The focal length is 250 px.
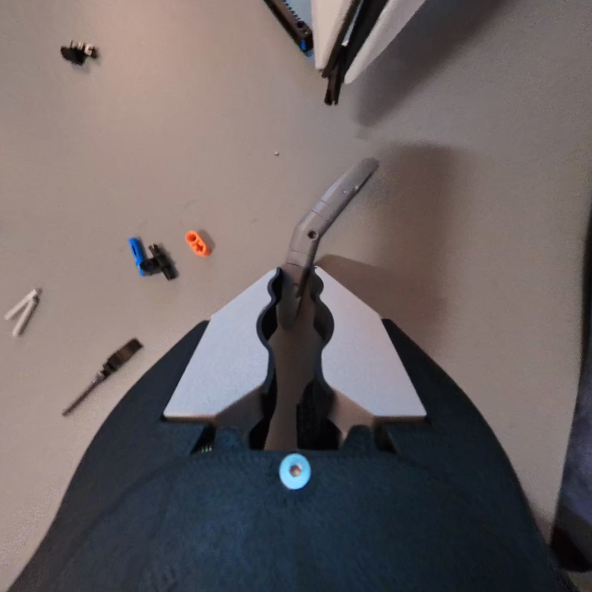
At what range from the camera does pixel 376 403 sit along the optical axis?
6.5 cm

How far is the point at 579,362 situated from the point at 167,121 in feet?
0.961

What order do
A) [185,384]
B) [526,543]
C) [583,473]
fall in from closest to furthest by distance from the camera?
[526,543]
[185,384]
[583,473]

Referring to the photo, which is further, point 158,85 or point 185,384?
point 158,85

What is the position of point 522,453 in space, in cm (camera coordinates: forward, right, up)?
(14.6, 13.3, -9.2)

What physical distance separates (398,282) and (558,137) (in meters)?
0.136

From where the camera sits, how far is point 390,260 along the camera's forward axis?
15.4 cm

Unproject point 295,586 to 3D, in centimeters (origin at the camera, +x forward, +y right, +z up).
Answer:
(3.7, 0.0, -4.2)

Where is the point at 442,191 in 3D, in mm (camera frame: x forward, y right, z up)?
(156, 91, 65)

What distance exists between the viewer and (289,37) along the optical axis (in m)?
0.163

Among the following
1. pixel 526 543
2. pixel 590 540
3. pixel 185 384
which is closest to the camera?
pixel 526 543

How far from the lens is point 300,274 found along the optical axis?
0.495ft

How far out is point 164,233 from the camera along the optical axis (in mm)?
157

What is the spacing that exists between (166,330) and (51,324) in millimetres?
71

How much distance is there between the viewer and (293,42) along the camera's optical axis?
0.163 meters

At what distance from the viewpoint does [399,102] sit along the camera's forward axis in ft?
0.523

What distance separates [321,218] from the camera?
152mm

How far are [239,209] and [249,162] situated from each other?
3.1 cm

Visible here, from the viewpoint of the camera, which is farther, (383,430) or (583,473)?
(583,473)

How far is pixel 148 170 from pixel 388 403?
18.5 centimetres

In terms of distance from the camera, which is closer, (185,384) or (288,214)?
(185,384)

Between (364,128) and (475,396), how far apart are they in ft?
0.582

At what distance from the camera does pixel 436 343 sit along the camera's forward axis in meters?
0.151
